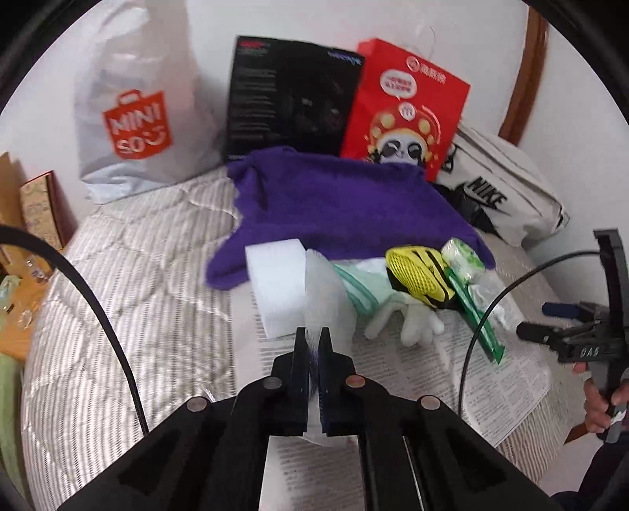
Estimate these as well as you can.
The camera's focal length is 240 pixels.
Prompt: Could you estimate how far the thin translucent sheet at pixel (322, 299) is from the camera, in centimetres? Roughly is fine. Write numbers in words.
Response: Thirteen centimetres

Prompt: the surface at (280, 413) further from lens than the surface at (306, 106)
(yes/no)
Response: No

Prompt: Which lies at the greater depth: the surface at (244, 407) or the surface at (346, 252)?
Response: The surface at (346, 252)

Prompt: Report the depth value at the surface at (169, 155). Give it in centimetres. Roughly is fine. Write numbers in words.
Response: Twenty-seven centimetres

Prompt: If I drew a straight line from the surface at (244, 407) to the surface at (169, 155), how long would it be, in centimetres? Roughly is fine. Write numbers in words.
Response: Thirty-four centimetres

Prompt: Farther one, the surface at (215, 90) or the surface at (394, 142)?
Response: The surface at (394, 142)

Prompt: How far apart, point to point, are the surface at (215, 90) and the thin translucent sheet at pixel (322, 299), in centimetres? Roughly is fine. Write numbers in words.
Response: Thirty-eight centimetres

